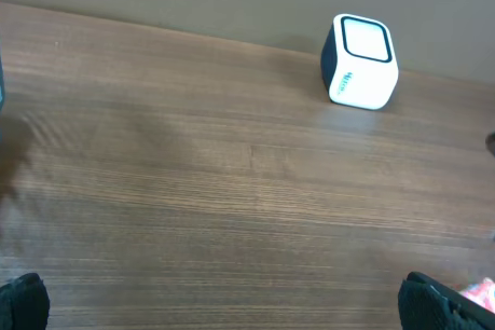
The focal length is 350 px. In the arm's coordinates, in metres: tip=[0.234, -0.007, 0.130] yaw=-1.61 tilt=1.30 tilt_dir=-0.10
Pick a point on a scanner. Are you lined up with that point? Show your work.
Scanner: pixel (360, 62)
Spot straight below the gripper: below the picture
Offset right in the picture ~ 0.198 m
Offset up in the picture ~ 0.393 m
Picture right, in the arm's axes = (cos(yaw), sin(yaw)) = (cos(-1.61), sin(-1.61)) = (-0.039, -0.999)
Picture up, in the arm's axes = (-sin(yaw), cos(yaw)) = (0.999, -0.039)
Move = offset right * picture right + offset up * picture up = 0.198 * (-0.039, -0.999) + 0.393 * (0.999, -0.039) = (0.385, -0.213) m
Target = tip + move = (0.234, -0.007) + (0.385, -0.213) = (0.619, -0.220) m
Length of the move = sqrt(0.385**2 + (-0.213)**2) = 0.440 m
Lined up (within 0.02 m)? 0.440 >= 0.02, so no
